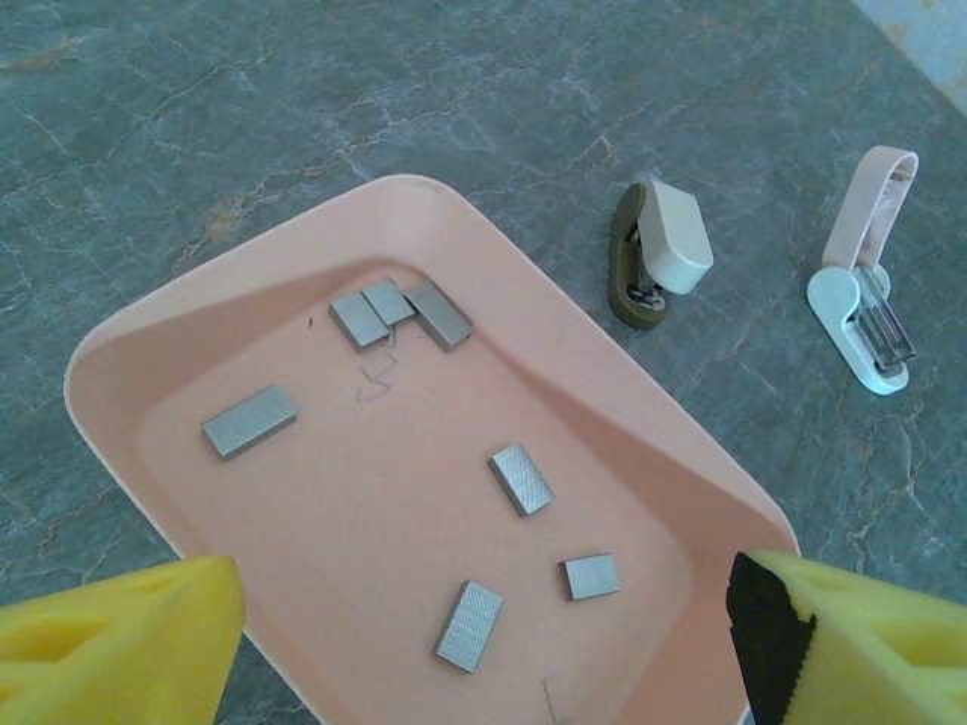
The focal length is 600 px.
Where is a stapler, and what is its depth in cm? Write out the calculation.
Position in the image: (848, 293)
Opposite edges: (861, 382), (863, 157)
Size in the image = √((863 - 861)² + (382 - 157)²) = 225 px
True size ≈ 10.5 cm
Depth = focal length · true size / size in the image = 600 · 10.5 / 225 = 28.0 cm
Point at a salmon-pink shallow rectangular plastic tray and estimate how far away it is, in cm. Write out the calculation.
Position in the image: (354, 520)
Opposite edges: (275, 665), (605, 335)
Size in the image = √((605 - 275)² + (665 - 335)²) = 467 px
True size ≈ 13.6 cm
Depth = focal length · true size / size in the image = 600 · 13.6 / 467 = 17.5 cm
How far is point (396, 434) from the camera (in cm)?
20.0
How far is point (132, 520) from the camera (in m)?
0.166
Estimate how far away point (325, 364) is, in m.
0.203
